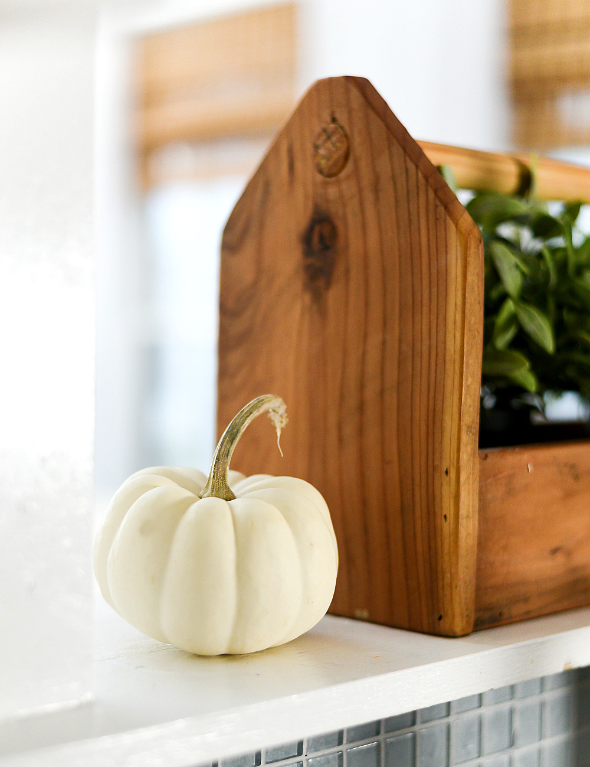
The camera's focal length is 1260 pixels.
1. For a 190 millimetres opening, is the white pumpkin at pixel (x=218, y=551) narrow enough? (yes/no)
yes
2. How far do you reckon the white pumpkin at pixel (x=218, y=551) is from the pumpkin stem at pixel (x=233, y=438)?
49 millimetres
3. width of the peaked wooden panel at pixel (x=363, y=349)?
111 millimetres
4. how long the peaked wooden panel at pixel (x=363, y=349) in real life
230 millimetres
